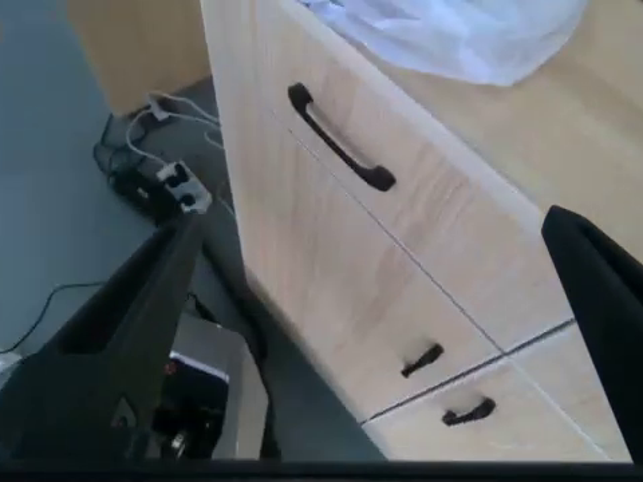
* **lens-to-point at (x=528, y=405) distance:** 391 mm.
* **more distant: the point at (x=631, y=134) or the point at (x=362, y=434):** The point at (x=362, y=434).
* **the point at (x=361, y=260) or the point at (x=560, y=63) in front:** The point at (x=560, y=63).
